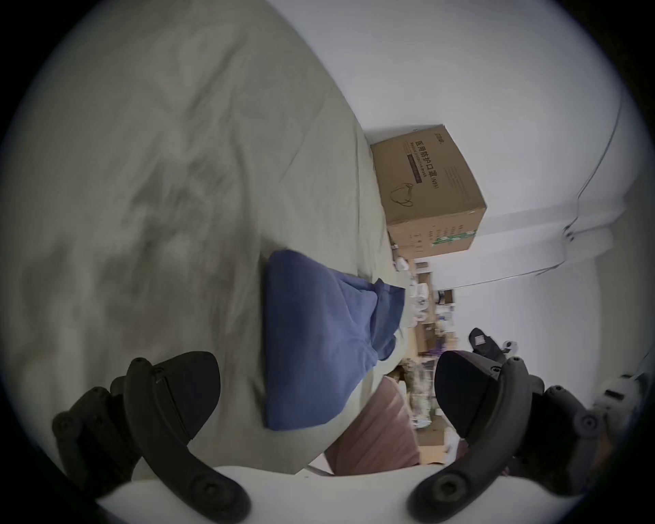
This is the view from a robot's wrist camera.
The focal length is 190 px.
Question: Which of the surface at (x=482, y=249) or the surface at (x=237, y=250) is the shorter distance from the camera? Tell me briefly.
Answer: The surface at (x=237, y=250), I think.

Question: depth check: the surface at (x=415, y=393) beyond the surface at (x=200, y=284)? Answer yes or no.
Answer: yes

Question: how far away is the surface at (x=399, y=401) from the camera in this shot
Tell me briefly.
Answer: Approximately 425mm.

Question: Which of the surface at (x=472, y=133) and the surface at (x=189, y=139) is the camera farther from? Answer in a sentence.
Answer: The surface at (x=472, y=133) sits farther back.

